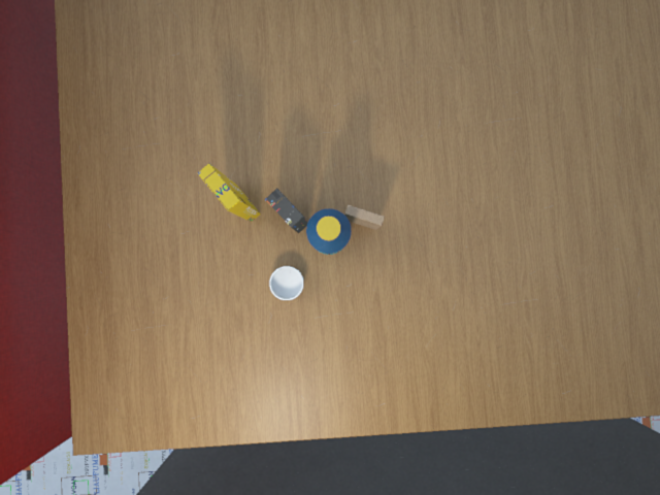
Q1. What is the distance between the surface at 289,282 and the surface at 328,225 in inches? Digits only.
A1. 7

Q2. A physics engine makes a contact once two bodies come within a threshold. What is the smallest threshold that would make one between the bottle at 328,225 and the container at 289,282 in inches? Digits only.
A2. 2

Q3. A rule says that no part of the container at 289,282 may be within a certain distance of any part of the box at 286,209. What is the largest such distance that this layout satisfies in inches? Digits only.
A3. 2

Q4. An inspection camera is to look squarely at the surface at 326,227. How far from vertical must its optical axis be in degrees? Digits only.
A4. 0

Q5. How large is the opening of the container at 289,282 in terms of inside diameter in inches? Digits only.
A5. 2

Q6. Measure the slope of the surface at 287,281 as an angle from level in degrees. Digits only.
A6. 0

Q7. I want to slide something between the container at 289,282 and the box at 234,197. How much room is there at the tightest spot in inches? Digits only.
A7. 4

